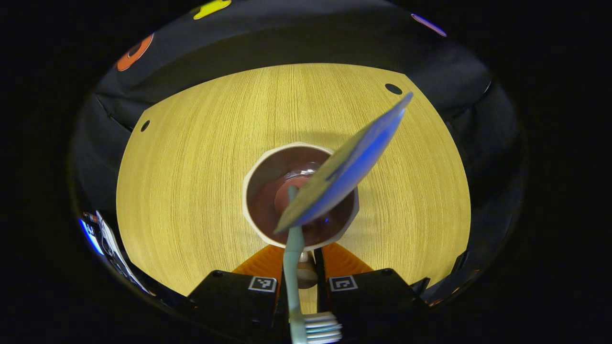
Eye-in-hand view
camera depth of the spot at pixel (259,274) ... 7.8 cm
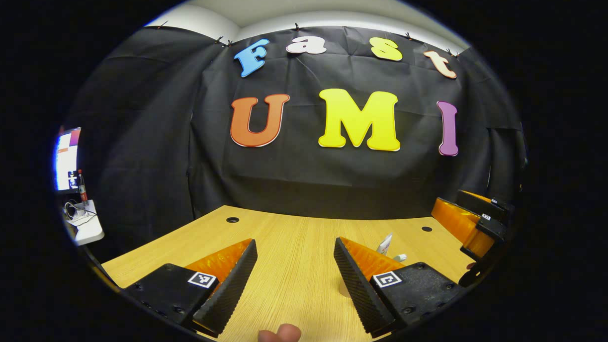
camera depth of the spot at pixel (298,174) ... 64.4 cm
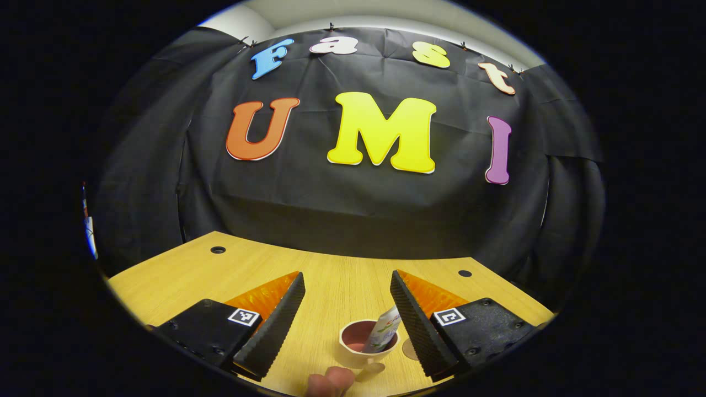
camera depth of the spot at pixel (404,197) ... 52.9 cm
